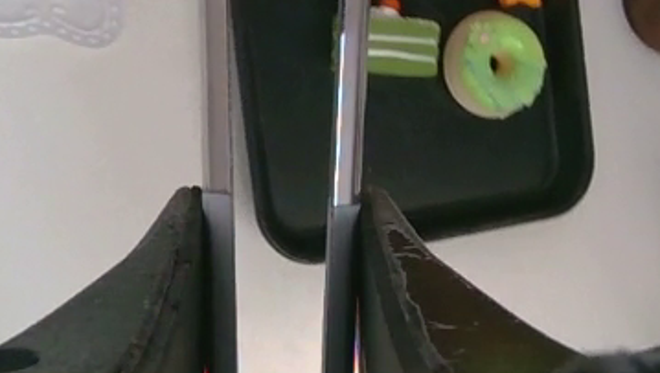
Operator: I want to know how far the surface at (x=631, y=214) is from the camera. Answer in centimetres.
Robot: 59.5
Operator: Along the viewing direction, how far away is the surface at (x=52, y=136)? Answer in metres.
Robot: 0.460
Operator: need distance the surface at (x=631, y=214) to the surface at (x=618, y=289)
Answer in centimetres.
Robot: 5.6
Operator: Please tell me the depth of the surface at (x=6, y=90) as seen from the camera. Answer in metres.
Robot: 0.449
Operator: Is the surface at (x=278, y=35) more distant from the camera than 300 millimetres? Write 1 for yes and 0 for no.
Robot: 1
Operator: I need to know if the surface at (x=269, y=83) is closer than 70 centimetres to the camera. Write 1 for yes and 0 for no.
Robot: 1
